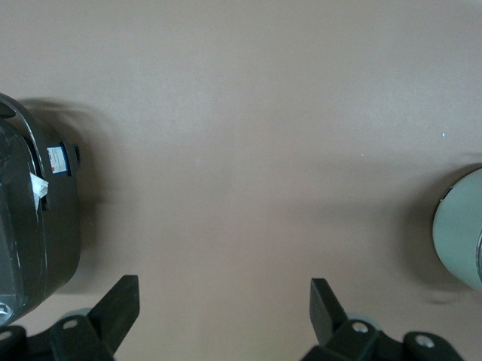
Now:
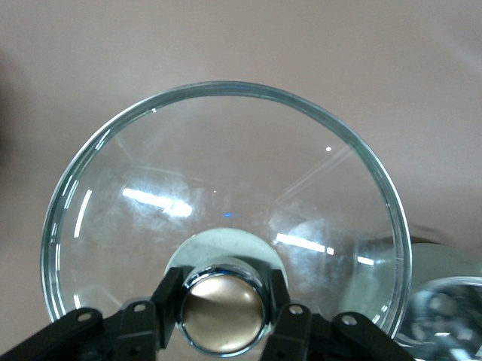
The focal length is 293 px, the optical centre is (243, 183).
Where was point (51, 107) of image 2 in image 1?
[143, 142]
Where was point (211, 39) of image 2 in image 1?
[267, 48]
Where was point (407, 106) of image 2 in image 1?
[445, 58]
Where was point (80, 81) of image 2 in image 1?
[164, 113]
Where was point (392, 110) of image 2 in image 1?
[433, 65]
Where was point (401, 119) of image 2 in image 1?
[442, 71]
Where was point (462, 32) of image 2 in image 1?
out of view
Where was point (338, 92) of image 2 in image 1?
[384, 63]
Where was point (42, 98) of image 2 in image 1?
[134, 136]
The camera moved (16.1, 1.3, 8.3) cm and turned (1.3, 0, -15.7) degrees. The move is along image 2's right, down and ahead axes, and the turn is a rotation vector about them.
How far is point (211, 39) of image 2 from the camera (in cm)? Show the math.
Same point in image 1: (267, 48)
Lens distortion: small
With the camera's turn undone = (267, 48) rotated by (-1.3, 0, 15.7) degrees = (301, 67)
Disparity in x = 301 - 211 = 90 px
Pixels from centre = 301 - 243 = 58 px
Depth = (focal length * move right - pixels from centre * move ahead) / disparity = (293 * 16.1 - 58 * 8.3) / 90 = (4717.3 - 481.4) / 90 = 4235.9 / 90 = 47.1 cm
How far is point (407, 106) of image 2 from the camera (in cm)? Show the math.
Same point in image 1: (445, 58)
Lens distortion: small
With the camera's turn undone = (445, 58) rotated by (-1.3, 0, 15.7) degrees = (469, 124)
Disparity in x = 469 - 407 = 62 px
Pixels from centre = 469 - 243 = 226 px
Depth = (focal length * move right - pixels from centre * move ahead) / disparity = (293 * 16.1 - 226 * 8.3) / 62 = (4717.3 - 1875.8) / 62 = 2841.5 / 62 = 45.8 cm
